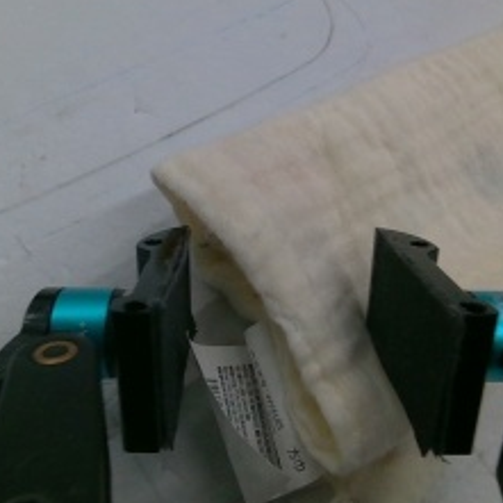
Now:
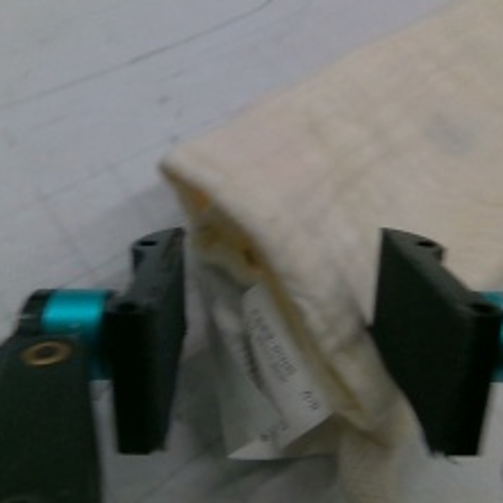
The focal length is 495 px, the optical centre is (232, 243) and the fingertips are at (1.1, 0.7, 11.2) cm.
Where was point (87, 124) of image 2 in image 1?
[112, 226]
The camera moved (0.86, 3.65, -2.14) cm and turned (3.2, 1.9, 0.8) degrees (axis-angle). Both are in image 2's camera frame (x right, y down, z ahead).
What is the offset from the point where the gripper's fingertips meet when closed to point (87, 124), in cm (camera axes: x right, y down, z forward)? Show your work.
Match in image 1: (112, 226)
Lens distortion: small
Corrected for the turn = (112, 226) rotated by (-3.2, -1.9, -0.8) degrees = (94, 255)
Parallax in y = 255 - 124 = 131 px
Pixels from centre = 255 - 243 = 12 px
Depth = (focal length × move down - pixels from centre × move ahead) / parallax = (495 × 3.65 - 12 × (-2.14)) / 131 = (1806.75 - (-25.68)) / 131 = 1832.43 / 131 = 14.0 cm
Right of the camera = (x - centre x) × depth / focal length = (87 - 232) × 14.0 / 495 = -4.1 cm
Down from the camera = (y - centre y) × depth / focal length = (124 - 243) × 14.0 / 495 = -3.4 cm
From the fingertips = (right, down, depth) - fingertips = (-4.1, -3.4, 14.0) - (1.1, 0.7, 11.2) = (-5.2, -4.1, 2.8) cm
If I closed now, would that point be between the fingertips? no
